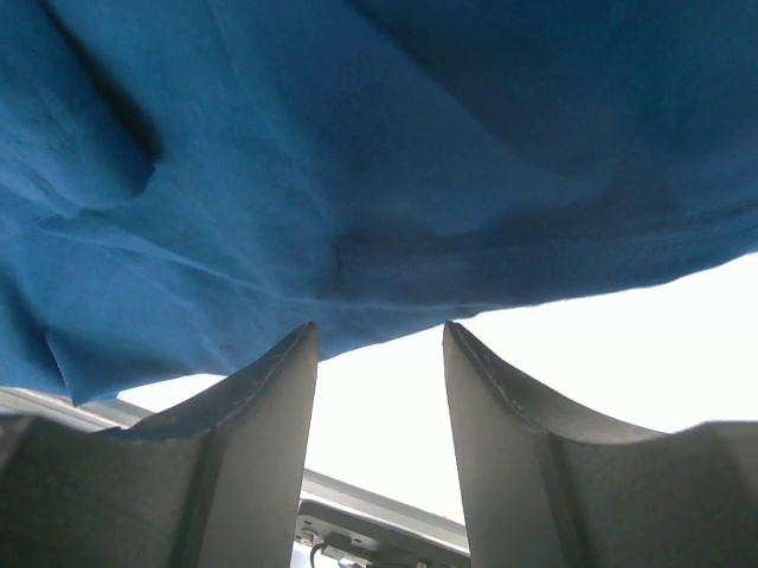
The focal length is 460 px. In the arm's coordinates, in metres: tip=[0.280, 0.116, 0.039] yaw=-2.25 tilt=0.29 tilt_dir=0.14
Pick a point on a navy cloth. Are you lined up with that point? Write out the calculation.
Navy cloth: at (230, 172)
Going straight down, the gripper lands at: (385, 316)
Offset right in the picture ≈ -0.043 m
Offset up in the picture ≈ 0.053 m
Picture right, in the arm's axes = (cos(yaw), sin(yaw)) = (cos(-2.25), sin(-2.25)) = (-0.628, -0.778)
Picture up, in the arm's axes = (-sin(yaw), cos(yaw)) = (0.778, -0.628)
Move = offset right × picture right + offset up × picture up = -0.043 × (-0.628, -0.778) + 0.053 × (0.778, -0.628) = (0.068, 0.000) m
New position = tip + move = (0.280, 0.116) + (0.068, 0.000) = (0.348, 0.116) m
Length of the move = √(0.068² + 0.000²) = 0.068 m
Lined up (within 0.02 m)? 0.068 ≥ 0.02, so no
